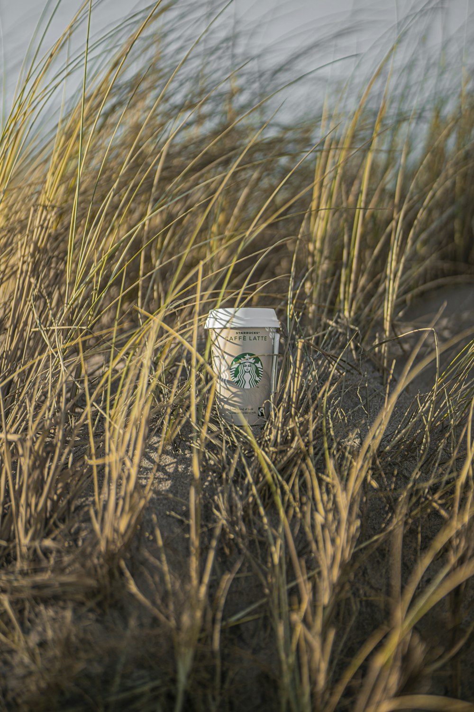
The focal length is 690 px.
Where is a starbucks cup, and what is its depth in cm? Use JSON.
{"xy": [244, 361], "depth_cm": 71.7}
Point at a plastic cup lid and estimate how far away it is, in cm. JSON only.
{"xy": [241, 318], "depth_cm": 71.1}
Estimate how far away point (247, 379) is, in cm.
71.8
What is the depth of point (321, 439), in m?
0.687
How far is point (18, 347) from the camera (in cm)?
72.5
